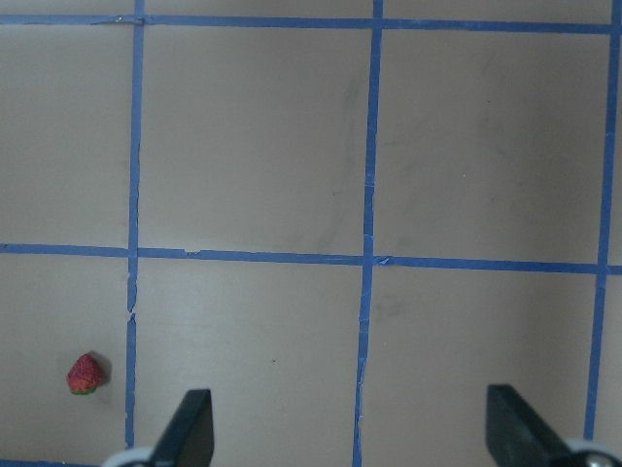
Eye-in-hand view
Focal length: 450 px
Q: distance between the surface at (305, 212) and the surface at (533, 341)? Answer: roughly 0.269 metres
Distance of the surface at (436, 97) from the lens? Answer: roughly 0.453 metres
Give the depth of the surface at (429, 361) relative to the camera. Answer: roughly 0.469 metres
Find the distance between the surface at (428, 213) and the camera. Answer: roughly 0.460 metres
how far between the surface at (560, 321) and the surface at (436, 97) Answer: roughly 0.261 metres
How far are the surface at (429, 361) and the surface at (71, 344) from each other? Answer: roughly 0.378 metres
